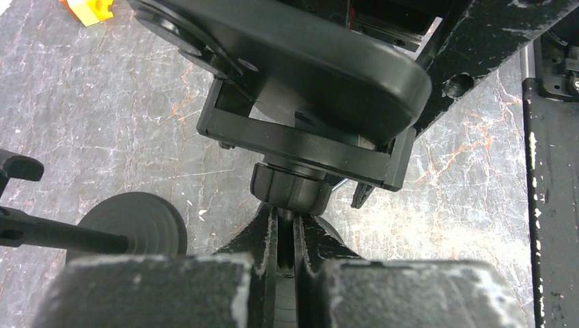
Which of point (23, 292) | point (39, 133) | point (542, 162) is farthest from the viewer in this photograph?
point (39, 133)

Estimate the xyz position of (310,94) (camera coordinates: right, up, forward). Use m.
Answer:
(0.004, 0.019, 0.080)

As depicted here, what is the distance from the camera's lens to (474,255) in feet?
0.95

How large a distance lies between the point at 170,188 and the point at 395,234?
0.24 meters

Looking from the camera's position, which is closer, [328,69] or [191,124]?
[328,69]

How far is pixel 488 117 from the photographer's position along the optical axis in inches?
13.51

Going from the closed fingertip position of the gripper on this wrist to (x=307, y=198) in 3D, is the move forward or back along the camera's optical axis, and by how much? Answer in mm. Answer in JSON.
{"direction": "back", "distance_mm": 41}

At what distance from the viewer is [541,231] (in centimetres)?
29.6

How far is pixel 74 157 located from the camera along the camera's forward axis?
33.2cm

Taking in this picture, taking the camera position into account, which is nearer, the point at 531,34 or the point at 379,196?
the point at 531,34

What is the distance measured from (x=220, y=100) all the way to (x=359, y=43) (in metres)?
0.06

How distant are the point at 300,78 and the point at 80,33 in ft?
1.52

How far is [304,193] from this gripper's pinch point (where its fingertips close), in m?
0.04

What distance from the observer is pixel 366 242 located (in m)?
0.29

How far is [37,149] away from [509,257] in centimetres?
52.0

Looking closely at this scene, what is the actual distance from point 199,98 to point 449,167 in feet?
0.98

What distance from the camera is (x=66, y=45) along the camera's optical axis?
39.0 centimetres

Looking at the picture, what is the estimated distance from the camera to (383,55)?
0.197ft

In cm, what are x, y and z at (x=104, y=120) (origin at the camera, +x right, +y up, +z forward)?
(-22.5, 5.3, 34.8)

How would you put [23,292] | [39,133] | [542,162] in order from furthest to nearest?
1. [39,133]
2. [542,162]
3. [23,292]

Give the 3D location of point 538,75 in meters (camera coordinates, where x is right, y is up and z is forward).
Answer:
(0.298, 0.109, 0.357)

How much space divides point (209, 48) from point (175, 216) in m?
0.25

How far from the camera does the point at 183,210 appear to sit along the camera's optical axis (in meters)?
0.31

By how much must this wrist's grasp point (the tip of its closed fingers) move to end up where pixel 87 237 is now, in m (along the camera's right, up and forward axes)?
(-0.159, -0.038, 0.078)

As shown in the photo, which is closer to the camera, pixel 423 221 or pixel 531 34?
pixel 531 34

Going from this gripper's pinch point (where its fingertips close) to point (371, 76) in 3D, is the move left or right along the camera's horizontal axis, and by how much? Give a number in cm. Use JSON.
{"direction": "right", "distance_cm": 1.8}

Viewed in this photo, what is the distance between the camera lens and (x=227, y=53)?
79 millimetres
